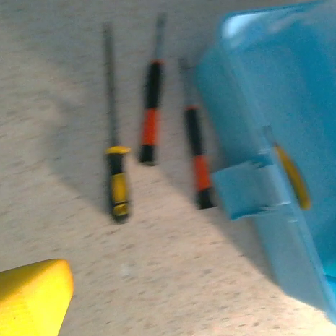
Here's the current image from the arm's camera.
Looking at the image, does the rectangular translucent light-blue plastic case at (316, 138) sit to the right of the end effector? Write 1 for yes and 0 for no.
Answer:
1
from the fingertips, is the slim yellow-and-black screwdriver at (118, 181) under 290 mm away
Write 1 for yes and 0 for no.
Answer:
1
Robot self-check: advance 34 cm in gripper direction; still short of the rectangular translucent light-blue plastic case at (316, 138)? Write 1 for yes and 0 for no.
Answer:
0
